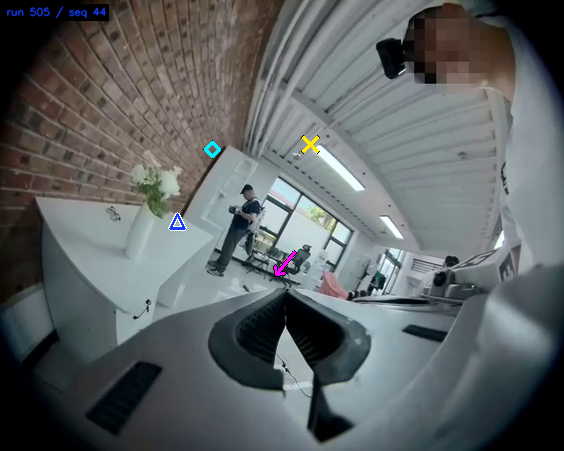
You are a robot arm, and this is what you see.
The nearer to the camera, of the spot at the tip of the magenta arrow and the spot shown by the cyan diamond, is the spot shown by the cyan diamond.
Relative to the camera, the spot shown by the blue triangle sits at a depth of 98 cm.
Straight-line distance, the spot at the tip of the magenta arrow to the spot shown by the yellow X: 311 cm.
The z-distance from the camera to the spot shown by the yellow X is 235 cm.
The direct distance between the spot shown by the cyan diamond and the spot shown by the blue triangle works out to 107 cm.
